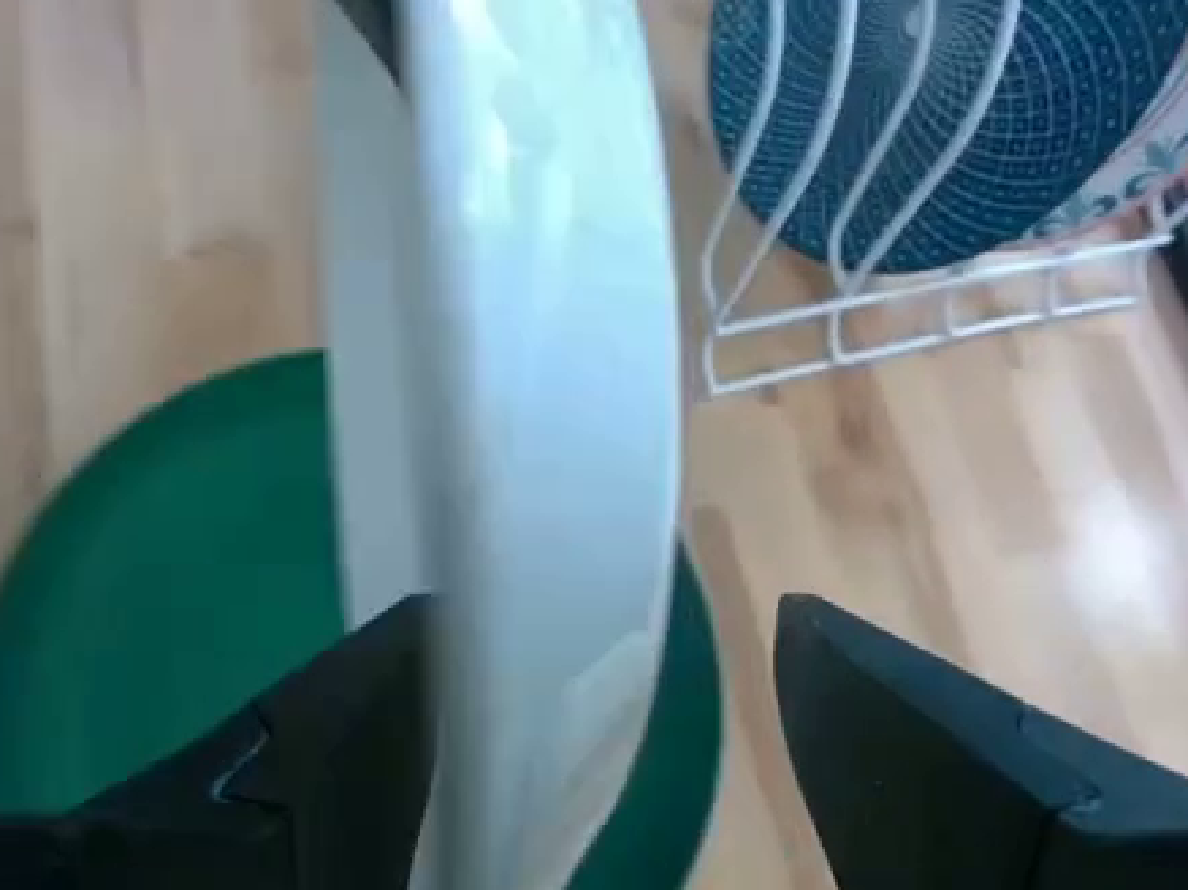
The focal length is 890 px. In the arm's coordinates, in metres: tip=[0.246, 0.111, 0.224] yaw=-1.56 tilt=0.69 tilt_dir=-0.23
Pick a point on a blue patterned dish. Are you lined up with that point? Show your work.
Blue patterned dish: at (1094, 44)
Spot straight below the gripper: (456, 719)
Offset right in the picture ≈ 0.207 m
Offset up in the picture ≈ 0.231 m
Picture right, in the arm's axes = (cos(yaw), sin(yaw)) = (cos(-1.56), sin(-1.56)) = (0.011, -1.000)
Picture up, in the arm's axes = (-sin(yaw), cos(yaw)) = (1.000, 0.011)
Move = offset right × picture right + offset up × picture up = 0.207 × (0.011, -1.000) + 0.231 × (1.000, 0.011) = (0.233, -0.204) m
New position = tip + move = (0.246, 0.111) + (0.233, -0.204) = (0.479, -0.093) m
Distance to move = √(0.233² + (-0.204)²) = 0.310 m
Lined up (within 0.02 m)? 0.310 ≥ 0.02, so no
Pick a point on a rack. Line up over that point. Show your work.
Rack: at (823, 321)
Spot straight below the gripper: (456, 719)
Offset right in the picture ≈ 0.173 m
Offset up in the picture ≈ 0.192 m
Picture right, in the arm's axes = (cos(yaw), sin(yaw)) = (cos(-1.56), sin(-1.56)) = (0.011, -1.000)
Picture up, in the arm's axes = (-sin(yaw), cos(yaw)) = (1.000, 0.011)
Move = offset right × picture right + offset up × picture up = 0.173 × (0.011, -1.000) + 0.192 × (1.000, 0.011) = (0.194, -0.171) m
New position = tip + move = (0.246, 0.111) + (0.194, -0.171) = (0.440, -0.060) m
Distance to move = √(0.194² + (-0.171)²) = 0.259 m
Already lined up (within 0.02 m)? 0.259 ≥ 0.02, so no
